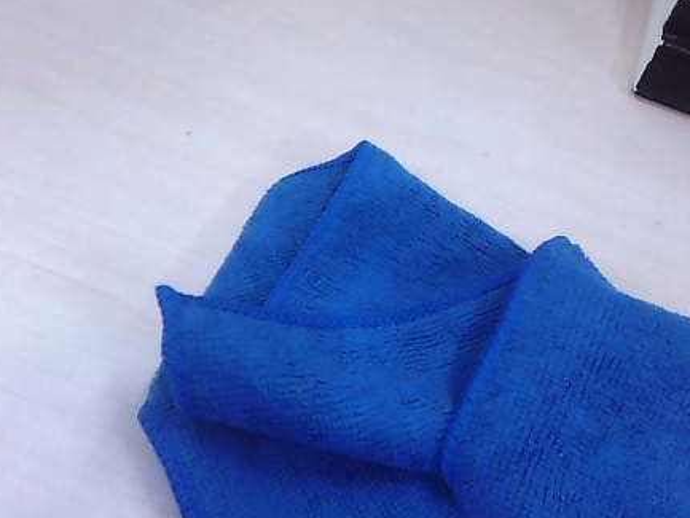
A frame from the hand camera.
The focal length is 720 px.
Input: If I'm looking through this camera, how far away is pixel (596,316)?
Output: I'd say 19.6 cm.
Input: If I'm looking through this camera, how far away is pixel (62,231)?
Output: I'd say 23.4 cm.
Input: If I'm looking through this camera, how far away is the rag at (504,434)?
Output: I'd say 17.9 cm.
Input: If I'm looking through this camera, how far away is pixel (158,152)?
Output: I'd say 26.5 cm.
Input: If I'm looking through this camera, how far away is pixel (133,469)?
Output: I'd say 18.7 cm.
